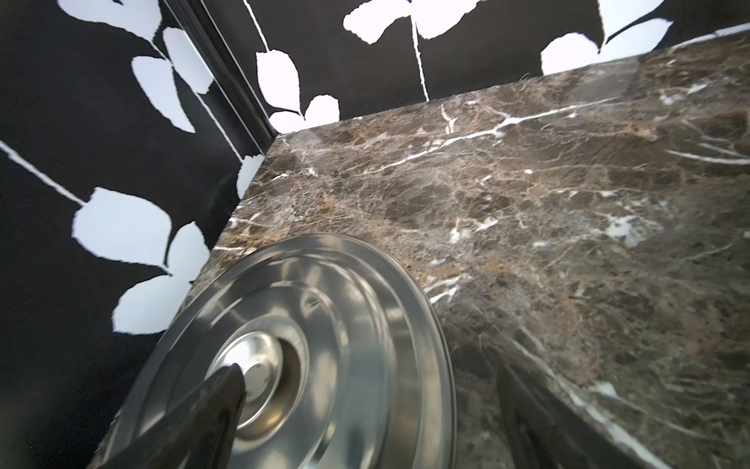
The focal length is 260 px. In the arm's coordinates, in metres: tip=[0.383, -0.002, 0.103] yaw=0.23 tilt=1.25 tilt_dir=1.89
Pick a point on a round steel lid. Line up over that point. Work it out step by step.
Round steel lid: pixel (345, 324)
Spot straight below the gripper: (407, 423)
Offset right in the picture ≈ -0.043 m
Offset up in the picture ≈ 0.061 m
Picture right, in the arm's axes = (cos(yaw), sin(yaw)) = (cos(0.23), sin(0.23)) = (0.974, 0.228)
Picture up, in the arm's axes = (-sin(yaw), cos(yaw)) = (-0.228, 0.974)
Move = offset right × picture right + offset up × picture up = -0.043 × (0.974, 0.228) + 0.061 × (-0.228, 0.974) = (-0.056, 0.050) m
Target = tip + move = (0.383, -0.002) + (-0.056, 0.050) = (0.327, 0.048) m
Length of the move = √((-0.056)² + 0.050²) = 0.075 m
Lined up before the move (within 0.02 m)? 0.075 ≥ 0.02, so no
